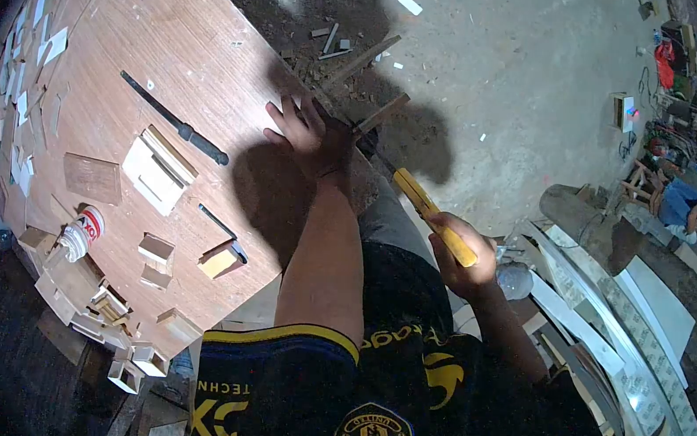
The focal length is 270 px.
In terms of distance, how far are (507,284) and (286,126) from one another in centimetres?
173.7

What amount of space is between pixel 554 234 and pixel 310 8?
2.189m

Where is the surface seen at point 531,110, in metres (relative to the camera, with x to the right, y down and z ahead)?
(1.033, -0.620, 1.206)

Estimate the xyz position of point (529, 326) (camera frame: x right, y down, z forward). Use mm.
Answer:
(1403, 882, 1671)

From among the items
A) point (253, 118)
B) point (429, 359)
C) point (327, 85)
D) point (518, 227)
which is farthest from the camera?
point (518, 227)

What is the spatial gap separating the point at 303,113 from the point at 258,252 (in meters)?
0.312

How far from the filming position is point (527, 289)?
65.24 inches

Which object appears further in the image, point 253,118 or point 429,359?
point 253,118

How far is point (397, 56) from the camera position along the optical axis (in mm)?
1028

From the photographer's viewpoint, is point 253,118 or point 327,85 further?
point 327,85

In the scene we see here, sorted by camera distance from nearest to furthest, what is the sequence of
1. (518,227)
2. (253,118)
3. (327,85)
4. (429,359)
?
1. (429,359)
2. (253,118)
3. (327,85)
4. (518,227)

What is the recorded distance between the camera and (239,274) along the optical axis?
1.912 feet

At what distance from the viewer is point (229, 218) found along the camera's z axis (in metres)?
0.509

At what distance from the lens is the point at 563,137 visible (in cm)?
132.2

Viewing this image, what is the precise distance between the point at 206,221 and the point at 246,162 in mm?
161

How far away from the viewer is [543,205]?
1584mm

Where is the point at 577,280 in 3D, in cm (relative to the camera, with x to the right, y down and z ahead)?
(172.4, 50.4, 147.6)

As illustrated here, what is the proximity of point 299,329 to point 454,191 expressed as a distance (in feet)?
4.619

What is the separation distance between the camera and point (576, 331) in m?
1.406

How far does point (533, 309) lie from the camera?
1.618m

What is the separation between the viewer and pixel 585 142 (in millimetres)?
1375

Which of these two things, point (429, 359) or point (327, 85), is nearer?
point (429, 359)

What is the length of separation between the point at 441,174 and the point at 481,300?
1.151 m
